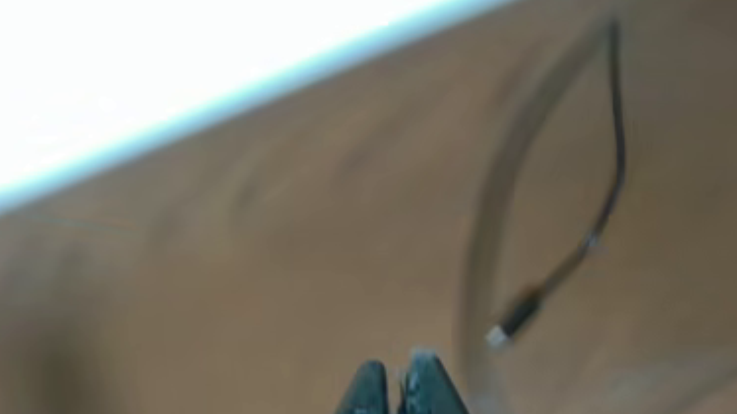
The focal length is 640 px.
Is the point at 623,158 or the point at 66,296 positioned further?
the point at 66,296

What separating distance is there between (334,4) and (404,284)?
0.224 m

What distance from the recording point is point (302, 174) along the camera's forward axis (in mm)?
537

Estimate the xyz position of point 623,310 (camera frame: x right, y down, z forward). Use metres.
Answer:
(0.164, 0.066, 0.409)

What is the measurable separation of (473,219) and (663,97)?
15.4 cm

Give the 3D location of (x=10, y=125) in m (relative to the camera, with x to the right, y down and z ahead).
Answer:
(-0.331, -0.076, 0.595)

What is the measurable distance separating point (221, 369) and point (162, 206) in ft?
0.542

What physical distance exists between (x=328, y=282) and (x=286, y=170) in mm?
106

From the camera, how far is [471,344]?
44.5 cm

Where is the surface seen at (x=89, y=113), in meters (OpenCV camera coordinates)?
(-0.259, -0.087, 0.596)

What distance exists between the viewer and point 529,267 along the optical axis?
1.445ft

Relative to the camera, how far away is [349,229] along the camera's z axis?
50.6 cm

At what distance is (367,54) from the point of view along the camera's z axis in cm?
53.9

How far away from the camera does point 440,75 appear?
505mm

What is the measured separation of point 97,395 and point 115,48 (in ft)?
0.990

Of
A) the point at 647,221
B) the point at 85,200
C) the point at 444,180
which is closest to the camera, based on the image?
the point at 647,221

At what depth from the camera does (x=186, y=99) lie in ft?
1.961

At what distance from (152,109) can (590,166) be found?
0.398m

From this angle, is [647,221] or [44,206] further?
[44,206]

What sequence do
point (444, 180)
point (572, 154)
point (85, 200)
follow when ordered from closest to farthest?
point (572, 154), point (444, 180), point (85, 200)

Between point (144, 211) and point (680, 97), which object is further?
point (144, 211)

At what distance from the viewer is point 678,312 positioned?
39.5 centimetres

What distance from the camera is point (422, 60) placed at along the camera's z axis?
0.515m
